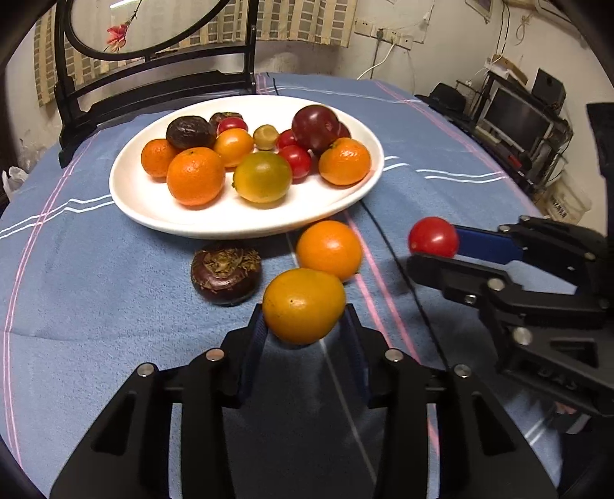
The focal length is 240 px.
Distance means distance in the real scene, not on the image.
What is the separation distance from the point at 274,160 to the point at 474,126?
1.232 metres

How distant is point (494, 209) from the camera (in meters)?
0.235

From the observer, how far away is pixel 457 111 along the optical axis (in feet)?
2.781

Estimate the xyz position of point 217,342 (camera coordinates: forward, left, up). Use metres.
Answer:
(0.114, 0.046, -0.048)

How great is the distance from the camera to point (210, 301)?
0.119m

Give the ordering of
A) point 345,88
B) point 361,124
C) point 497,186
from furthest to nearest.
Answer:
point 345,88, point 497,186, point 361,124

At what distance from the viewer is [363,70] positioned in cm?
88.2

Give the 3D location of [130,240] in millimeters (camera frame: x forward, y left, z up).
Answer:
(145, 132, 9)

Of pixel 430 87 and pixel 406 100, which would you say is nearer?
pixel 406 100

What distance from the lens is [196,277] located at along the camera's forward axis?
0.118 metres

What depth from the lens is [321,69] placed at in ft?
2.806

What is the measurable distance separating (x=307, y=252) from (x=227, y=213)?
2.83 inches

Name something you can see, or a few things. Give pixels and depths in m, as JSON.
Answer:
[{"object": "dark brown fruit", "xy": [226, 270], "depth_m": 0.120}, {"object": "yellow-orange fruit", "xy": [302, 304], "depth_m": 0.100}, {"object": "white plate", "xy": [153, 207], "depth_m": 0.156}, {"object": "red tomato", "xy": [433, 236], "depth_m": 0.105}]

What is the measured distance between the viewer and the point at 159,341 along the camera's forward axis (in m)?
0.108

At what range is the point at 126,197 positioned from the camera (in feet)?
0.453

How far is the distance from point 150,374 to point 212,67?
1115 mm

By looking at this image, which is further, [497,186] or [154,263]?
[497,186]

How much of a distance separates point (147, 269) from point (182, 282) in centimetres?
3.1
